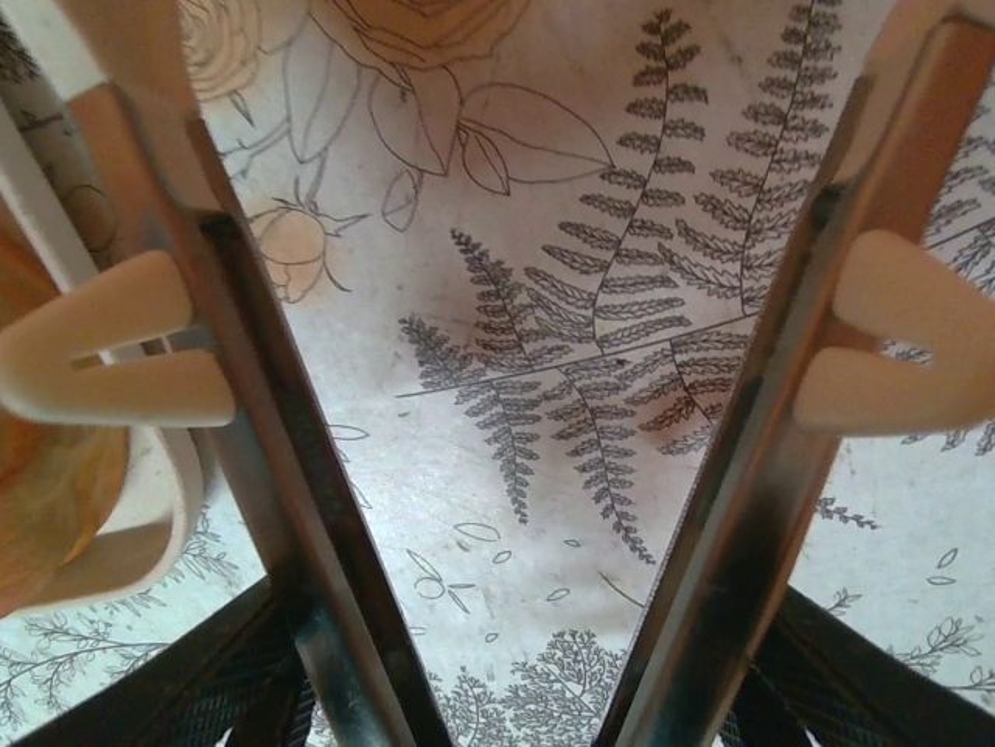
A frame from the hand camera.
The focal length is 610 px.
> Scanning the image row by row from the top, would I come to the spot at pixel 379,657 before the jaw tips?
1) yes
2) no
2) no
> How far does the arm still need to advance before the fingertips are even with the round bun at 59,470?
15 millimetres
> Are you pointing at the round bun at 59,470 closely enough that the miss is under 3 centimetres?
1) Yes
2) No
2) No
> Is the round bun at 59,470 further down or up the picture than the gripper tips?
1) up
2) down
1) up
